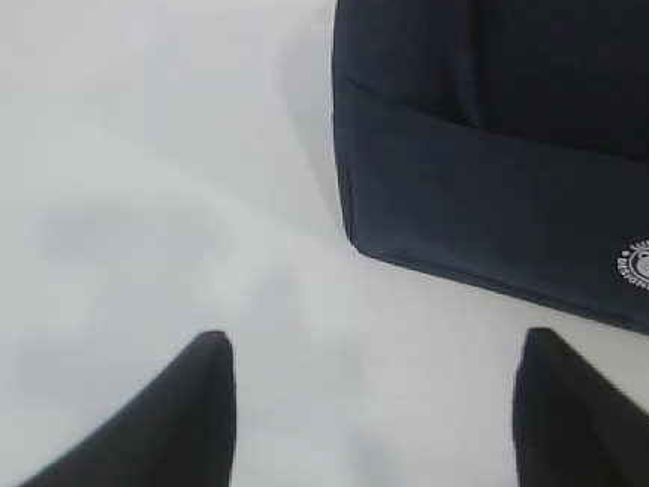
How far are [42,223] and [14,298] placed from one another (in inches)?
1.94

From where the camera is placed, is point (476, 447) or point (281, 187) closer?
point (476, 447)

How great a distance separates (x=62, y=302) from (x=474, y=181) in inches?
9.37

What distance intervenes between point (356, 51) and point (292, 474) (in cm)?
19.5

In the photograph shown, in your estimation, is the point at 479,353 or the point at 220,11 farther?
the point at 220,11

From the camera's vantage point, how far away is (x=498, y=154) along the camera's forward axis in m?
0.299

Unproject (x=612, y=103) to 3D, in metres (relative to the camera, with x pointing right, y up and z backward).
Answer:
(0.106, 0.051, -0.264)

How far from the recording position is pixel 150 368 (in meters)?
0.388

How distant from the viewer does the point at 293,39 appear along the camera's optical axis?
511 millimetres

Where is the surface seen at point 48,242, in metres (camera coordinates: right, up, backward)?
(-0.160, 0.001, -0.439)

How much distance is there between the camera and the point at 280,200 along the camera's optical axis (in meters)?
0.437

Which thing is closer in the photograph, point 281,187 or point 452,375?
point 452,375

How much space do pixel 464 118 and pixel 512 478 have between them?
164 millimetres

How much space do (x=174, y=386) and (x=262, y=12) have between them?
0.471 meters

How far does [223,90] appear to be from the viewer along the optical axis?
0.491 meters

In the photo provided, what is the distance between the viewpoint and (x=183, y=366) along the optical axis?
0.344 feet

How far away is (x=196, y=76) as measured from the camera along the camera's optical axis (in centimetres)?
50.1

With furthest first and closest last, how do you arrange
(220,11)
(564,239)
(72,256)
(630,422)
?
1. (220,11)
2. (72,256)
3. (564,239)
4. (630,422)

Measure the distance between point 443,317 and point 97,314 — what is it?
0.185 metres

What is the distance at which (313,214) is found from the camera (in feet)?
1.406

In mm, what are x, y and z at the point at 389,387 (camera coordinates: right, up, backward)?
(32, -71, -367)

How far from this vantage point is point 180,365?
106 millimetres

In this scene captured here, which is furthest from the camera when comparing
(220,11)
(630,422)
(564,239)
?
(220,11)
